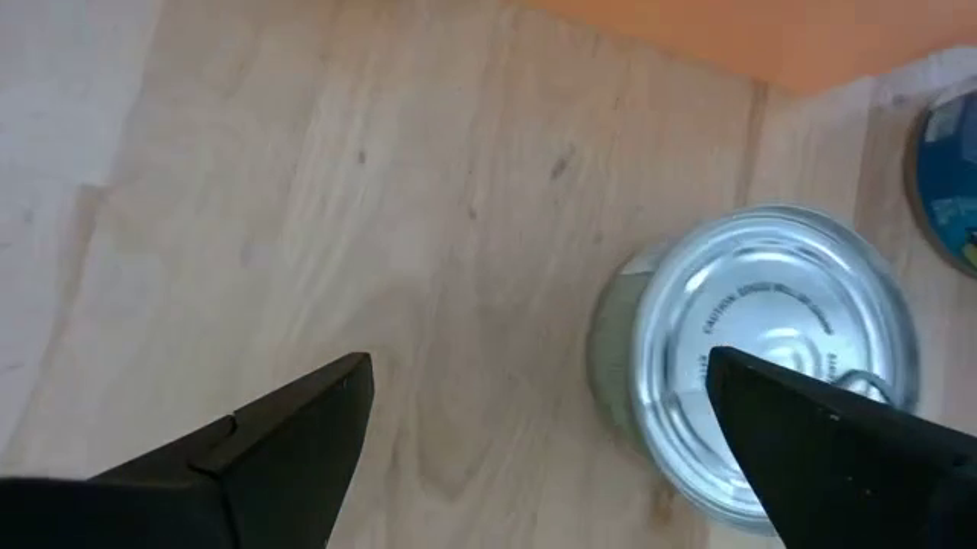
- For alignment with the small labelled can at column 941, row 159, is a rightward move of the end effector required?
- yes
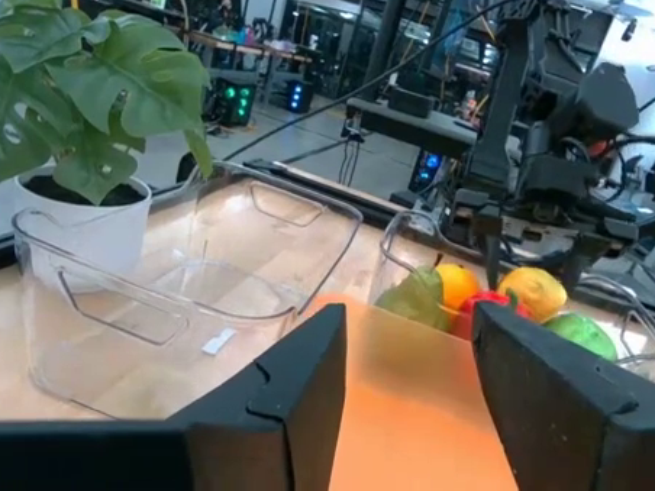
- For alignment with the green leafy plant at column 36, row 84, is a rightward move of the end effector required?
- no
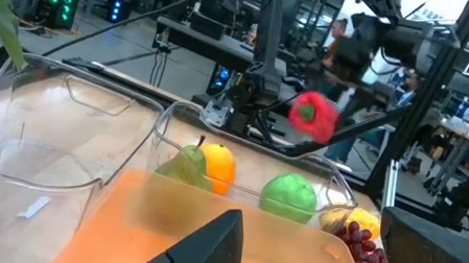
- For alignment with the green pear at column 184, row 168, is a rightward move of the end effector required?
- no
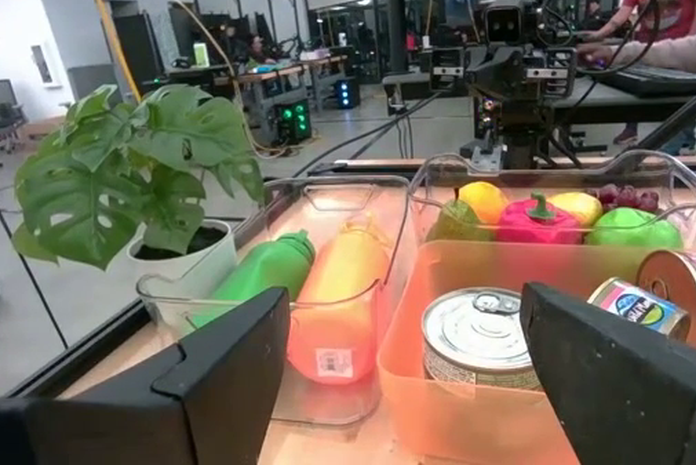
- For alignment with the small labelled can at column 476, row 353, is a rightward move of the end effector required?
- yes
